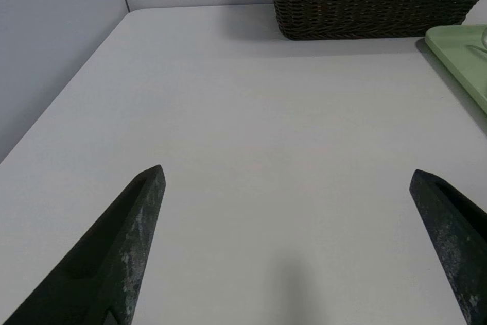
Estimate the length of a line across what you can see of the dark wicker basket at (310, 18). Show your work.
True span ≈ 23.4 cm
Edges: (277, 19), (463, 19)
Span in pixels = 463 - 277 = 186 px
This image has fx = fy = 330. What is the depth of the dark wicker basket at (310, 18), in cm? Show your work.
Depth = focal length · true span / span in pixels = 330 · 23.4 / 186 = 41.5 cm
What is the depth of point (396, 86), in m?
0.34
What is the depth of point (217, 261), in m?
0.20
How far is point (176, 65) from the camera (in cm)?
40.2
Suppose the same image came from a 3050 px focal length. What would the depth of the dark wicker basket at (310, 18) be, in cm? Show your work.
Depth = focal length · true span / span in pixels = 3050 · 23.4 / 186 = 383.7 cm
